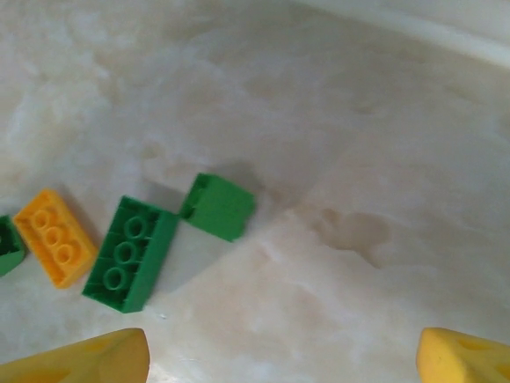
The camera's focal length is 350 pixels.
Question: If this image were shown on a transparent display and viewed from its front, is the green brick at x=12, y=250 to the right or left of the green lego at x=134, y=250?
[a] left
[b] right
Answer: a

Question: Printed on a clear overhead transparency and flipped over, which side of the green brick at x=12, y=250 would the green lego at x=134, y=250 show up on, left or right?
[a] left
[b] right
Answer: a

